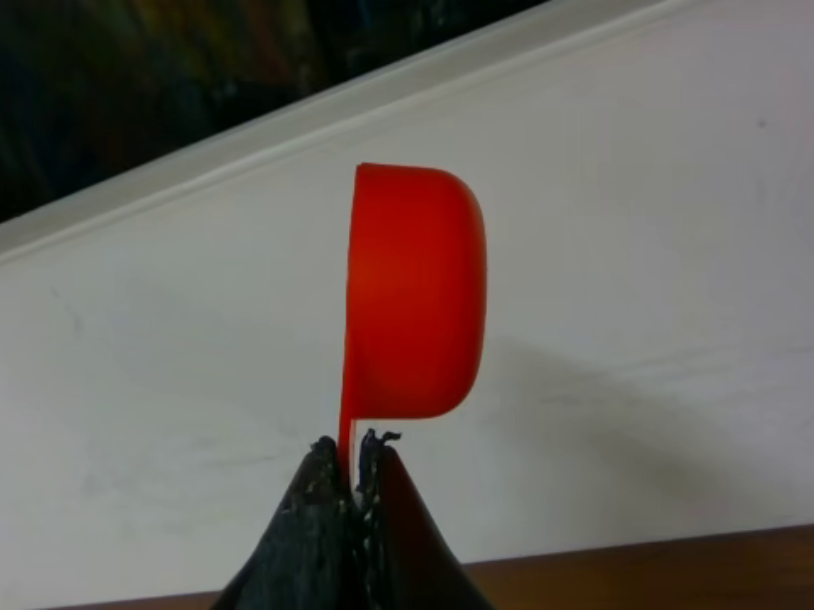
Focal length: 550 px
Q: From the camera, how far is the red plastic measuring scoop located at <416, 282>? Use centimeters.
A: About 9.5 centimeters from the camera.
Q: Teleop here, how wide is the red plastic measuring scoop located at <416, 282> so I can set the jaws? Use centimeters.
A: Close to 2.4 centimeters.
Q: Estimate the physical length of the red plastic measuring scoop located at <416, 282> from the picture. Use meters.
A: Looks like 0.047 meters.
